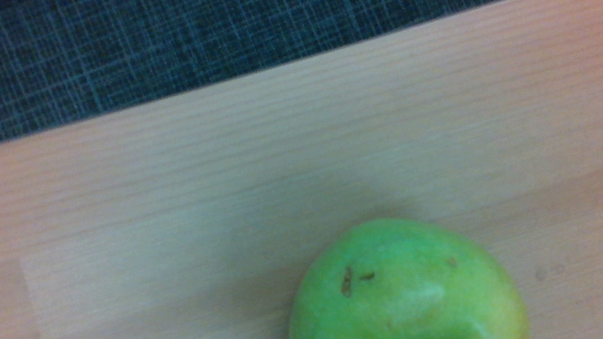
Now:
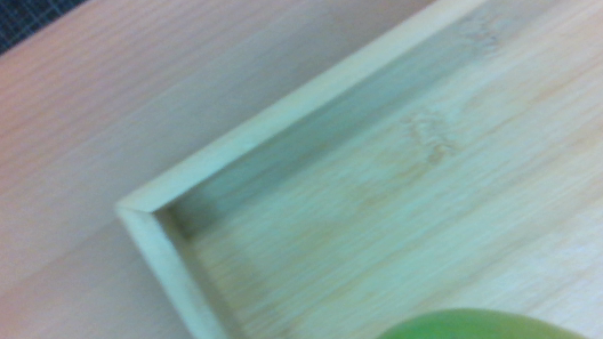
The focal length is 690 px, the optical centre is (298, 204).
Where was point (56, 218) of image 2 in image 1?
out of view
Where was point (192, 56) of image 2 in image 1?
out of view
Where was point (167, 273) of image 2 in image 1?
out of view
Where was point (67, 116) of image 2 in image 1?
out of view
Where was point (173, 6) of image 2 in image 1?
out of view
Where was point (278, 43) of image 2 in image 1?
out of view
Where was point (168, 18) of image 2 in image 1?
out of view
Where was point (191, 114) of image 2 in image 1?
out of view
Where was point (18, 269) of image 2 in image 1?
out of view
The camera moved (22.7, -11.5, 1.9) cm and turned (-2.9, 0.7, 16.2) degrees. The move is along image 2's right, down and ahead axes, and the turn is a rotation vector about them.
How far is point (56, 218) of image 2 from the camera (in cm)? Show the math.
Same point in image 1: out of view, so can't triangulate
Estimated depth ≈ 21.0 cm
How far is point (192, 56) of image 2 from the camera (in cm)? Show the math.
Same point in image 1: out of view, so can't triangulate
Estimated depth ≈ 21.2 cm
